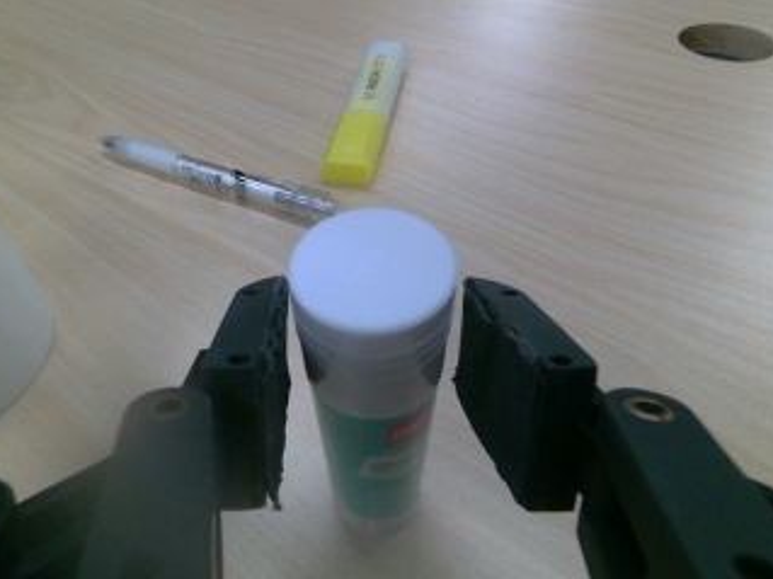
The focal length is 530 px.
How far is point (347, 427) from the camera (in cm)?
9.3
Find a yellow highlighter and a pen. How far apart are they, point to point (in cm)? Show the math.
Yellow highlighter: at (350, 161), depth ≈ 23.5 cm
Pen: at (299, 202), depth ≈ 22.7 cm
Difference across the image ≈ 3.0 cm
Depth difference = 23.5 - 22.7 = 0.8 cm
Straight-line distance = sqrt(difference across the image^2 + depth difference^2) = sqrt(3.0^2 + 0.8^2) = 3.1 cm
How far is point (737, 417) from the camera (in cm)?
15.8
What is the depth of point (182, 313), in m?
0.202
